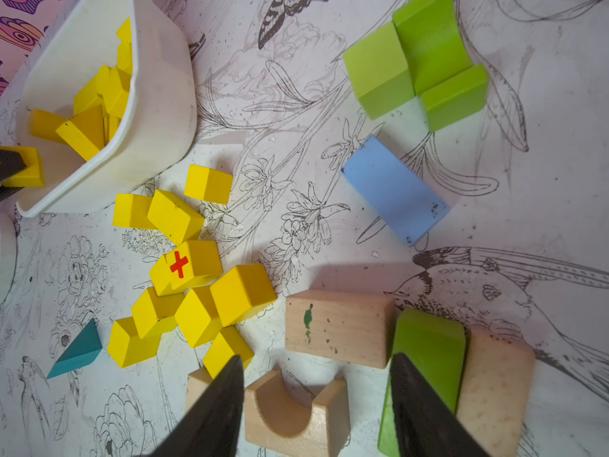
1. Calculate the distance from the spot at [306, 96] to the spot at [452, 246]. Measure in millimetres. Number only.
142
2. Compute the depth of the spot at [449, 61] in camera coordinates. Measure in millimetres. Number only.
132
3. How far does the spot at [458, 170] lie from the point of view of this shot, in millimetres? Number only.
140
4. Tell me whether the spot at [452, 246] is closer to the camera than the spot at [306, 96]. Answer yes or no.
yes
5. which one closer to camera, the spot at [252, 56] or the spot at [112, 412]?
spot at [252, 56]
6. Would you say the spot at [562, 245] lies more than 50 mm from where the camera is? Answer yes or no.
yes
